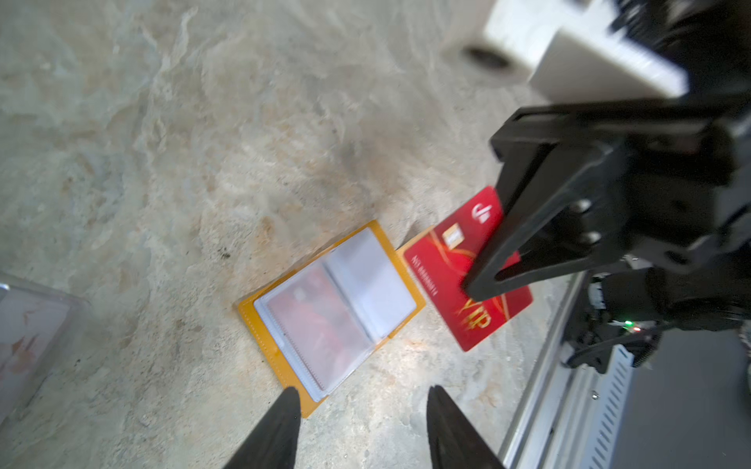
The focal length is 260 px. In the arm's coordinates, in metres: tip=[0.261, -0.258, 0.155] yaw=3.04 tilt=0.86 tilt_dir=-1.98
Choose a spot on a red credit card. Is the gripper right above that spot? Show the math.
Red credit card: at (442, 256)
Going straight down, the gripper lands at: (302, 372)
Offset right in the image ≈ 0.049 m
Offset up in the image ≈ 0.059 m
Image right, in the arm's axes = (cos(yaw), sin(yaw)) = (cos(3.04), sin(3.04)) = (-0.995, 0.101)
Image up, in the arm's axes = (-sin(yaw), cos(yaw)) = (-0.101, -0.995)
Move = offset right × image right + offset up × image up = 0.049 × (-0.995, 0.101) + 0.059 × (-0.101, -0.995) = (-0.055, -0.054) m
New position = tip + move = (0.261, -0.258) + (-0.055, -0.054) = (0.206, -0.312) m
Distance to move = √((-0.055)² + (-0.054)²) = 0.077 m
Lined up (within 0.02 m)? 0.077 ≥ 0.02, so no
